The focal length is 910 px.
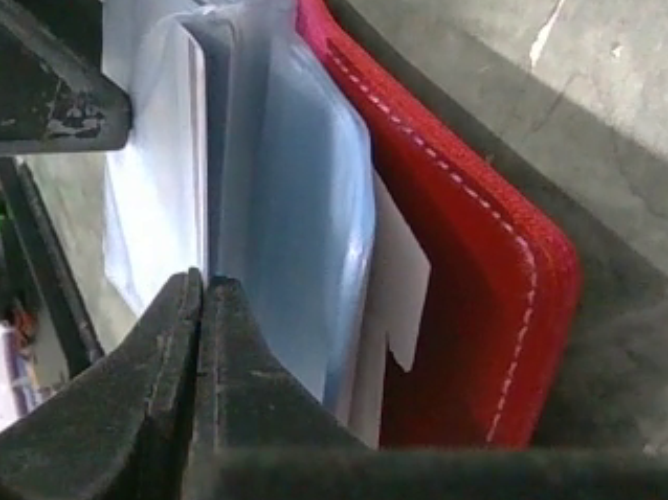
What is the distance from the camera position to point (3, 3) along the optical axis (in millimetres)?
174

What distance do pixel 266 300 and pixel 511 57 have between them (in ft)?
0.192

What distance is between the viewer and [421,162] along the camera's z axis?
134mm

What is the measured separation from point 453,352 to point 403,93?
4.0 cm

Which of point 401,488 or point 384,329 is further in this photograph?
point 384,329

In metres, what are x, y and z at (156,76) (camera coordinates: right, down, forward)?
(-0.036, -0.035, 0.177)

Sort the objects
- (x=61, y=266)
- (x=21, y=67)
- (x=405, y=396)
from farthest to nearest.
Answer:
1. (x=61, y=266)
2. (x=21, y=67)
3. (x=405, y=396)

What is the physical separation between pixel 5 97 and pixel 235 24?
0.208 ft

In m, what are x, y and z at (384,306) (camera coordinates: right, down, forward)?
(0.007, 0.008, 0.141)

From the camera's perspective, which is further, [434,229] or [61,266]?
[61,266]

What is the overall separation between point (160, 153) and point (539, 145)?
0.085 metres

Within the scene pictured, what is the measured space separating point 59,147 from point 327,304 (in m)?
0.086

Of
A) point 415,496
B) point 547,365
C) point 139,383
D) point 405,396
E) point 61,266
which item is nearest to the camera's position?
point 415,496

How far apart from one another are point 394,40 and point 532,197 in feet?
0.122

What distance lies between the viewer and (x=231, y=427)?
0.275 ft

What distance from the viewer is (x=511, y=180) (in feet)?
0.428

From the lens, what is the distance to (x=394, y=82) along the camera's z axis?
14.3cm

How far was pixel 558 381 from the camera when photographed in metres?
0.132

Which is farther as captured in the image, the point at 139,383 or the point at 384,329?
the point at 384,329

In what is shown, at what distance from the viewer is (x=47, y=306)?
390 millimetres

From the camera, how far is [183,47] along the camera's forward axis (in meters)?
0.157

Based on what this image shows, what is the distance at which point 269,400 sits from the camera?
92 millimetres

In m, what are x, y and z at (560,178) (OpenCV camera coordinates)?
(0.029, -0.010, 0.122)
